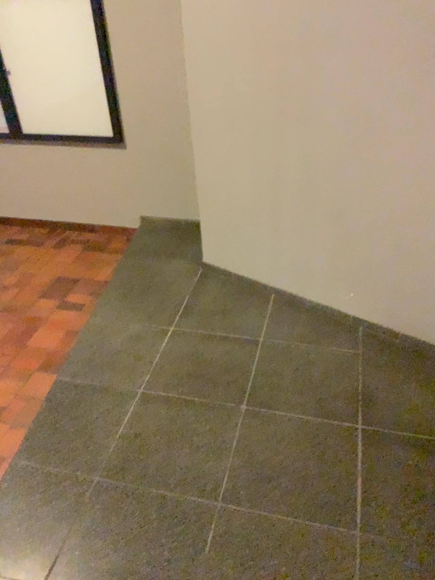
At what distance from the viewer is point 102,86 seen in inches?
147

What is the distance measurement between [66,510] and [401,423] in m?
1.61

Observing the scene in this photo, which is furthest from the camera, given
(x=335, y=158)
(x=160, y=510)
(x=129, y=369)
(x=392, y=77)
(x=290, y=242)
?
(x=290, y=242)

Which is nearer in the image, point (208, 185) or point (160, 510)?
point (160, 510)

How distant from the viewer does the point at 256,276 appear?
3383 mm

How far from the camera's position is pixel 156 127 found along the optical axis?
383 cm

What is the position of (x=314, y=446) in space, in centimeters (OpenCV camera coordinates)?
(47, 77, 230)

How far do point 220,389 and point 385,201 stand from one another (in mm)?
1331

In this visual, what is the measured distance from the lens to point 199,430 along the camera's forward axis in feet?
7.91

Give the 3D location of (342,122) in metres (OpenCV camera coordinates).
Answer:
(0.64, -0.82, 2.47)

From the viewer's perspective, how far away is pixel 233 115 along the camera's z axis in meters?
2.85

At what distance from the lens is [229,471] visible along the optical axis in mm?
2211

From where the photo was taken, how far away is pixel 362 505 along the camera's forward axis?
2.05 meters

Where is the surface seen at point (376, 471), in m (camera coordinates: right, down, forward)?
(0.72, 0.84, 2.18)

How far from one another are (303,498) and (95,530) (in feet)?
2.91

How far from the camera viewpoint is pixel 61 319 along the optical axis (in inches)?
136

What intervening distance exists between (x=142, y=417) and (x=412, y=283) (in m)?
1.62

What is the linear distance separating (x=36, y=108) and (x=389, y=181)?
9.76ft

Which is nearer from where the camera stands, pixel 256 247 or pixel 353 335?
pixel 353 335

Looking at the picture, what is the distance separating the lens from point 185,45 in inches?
110

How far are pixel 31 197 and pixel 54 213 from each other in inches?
9.9

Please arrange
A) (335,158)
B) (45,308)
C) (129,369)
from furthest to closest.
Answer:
1. (45,308)
2. (129,369)
3. (335,158)

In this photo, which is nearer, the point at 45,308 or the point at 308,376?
the point at 308,376
